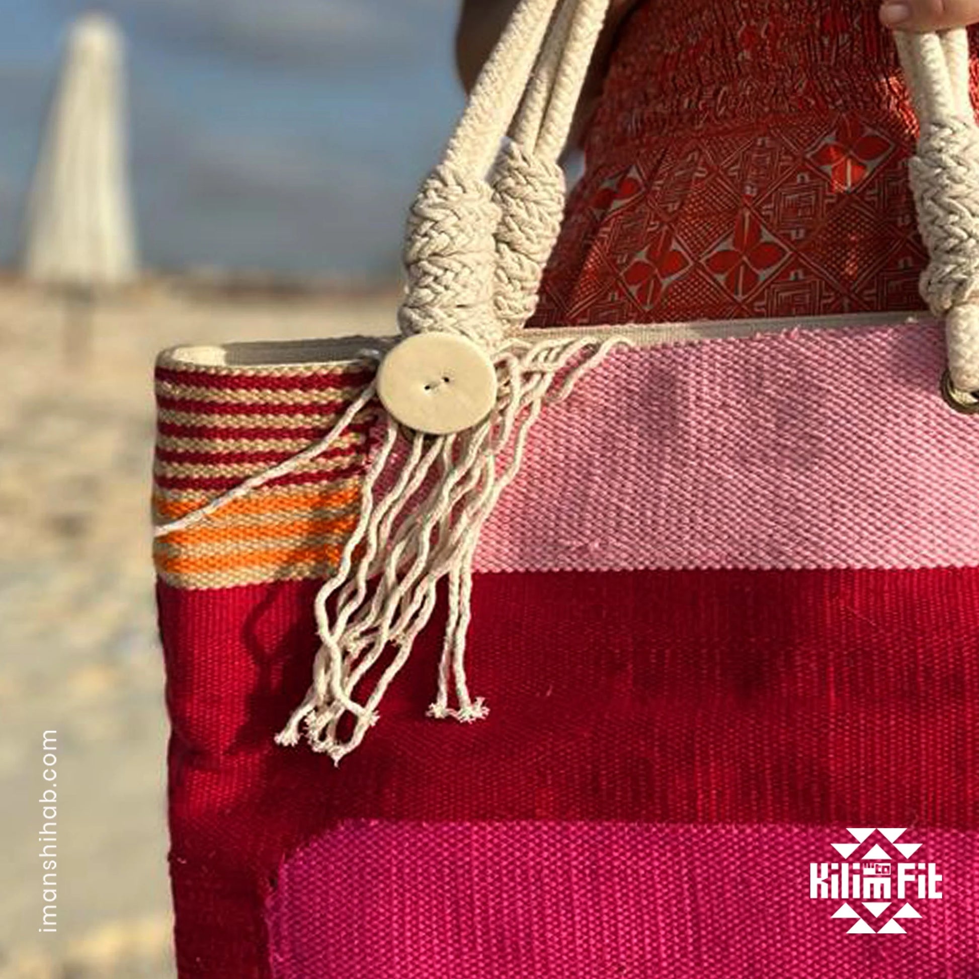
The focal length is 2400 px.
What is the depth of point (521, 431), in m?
0.820
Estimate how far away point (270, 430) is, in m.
0.826
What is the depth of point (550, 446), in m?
0.835
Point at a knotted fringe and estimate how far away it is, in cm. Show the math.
Location: (426, 546)
Opposite edges: (311, 746), (544, 341)
Apparent span = √((544 − 311)² + (746 − 341)²) = 467 px
Physical span ≈ 16.0 cm
Distance = focal length × physical span ÷ apparent span = 2400 × 16.0 ÷ 467 = 82.2 cm
